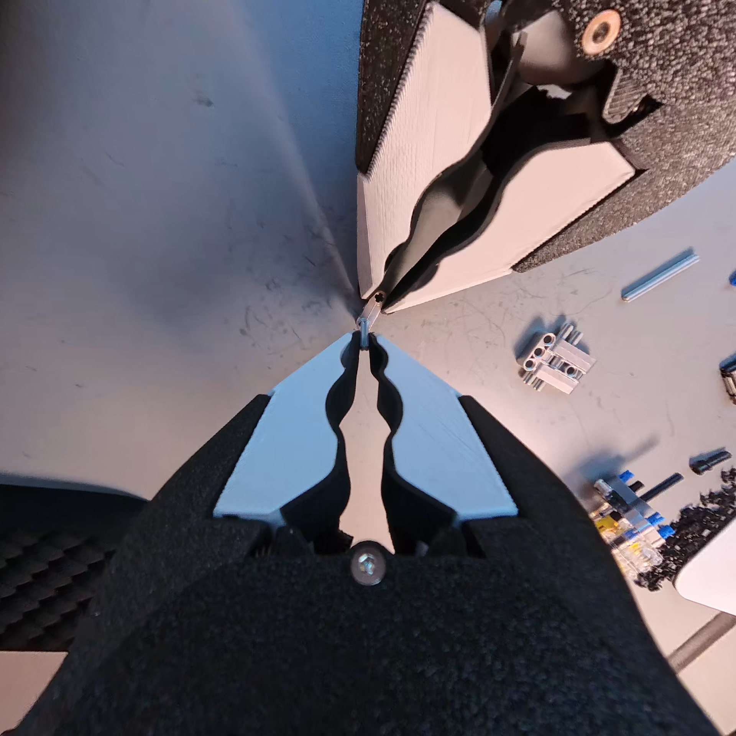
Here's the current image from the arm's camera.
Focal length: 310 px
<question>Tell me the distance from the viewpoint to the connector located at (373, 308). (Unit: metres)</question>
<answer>Approximately 0.16 metres.</answer>
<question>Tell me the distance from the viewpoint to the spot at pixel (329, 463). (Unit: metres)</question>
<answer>Approximately 0.07 metres.</answer>
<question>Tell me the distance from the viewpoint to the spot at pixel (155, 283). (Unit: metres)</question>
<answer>Approximately 0.15 metres.</answer>
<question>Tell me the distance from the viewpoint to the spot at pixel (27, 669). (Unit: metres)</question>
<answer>Approximately 0.24 metres.</answer>
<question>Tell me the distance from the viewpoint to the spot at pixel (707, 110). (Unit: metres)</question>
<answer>Approximately 0.07 metres.</answer>
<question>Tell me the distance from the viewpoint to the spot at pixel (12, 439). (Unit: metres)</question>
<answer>Approximately 0.18 metres.</answer>
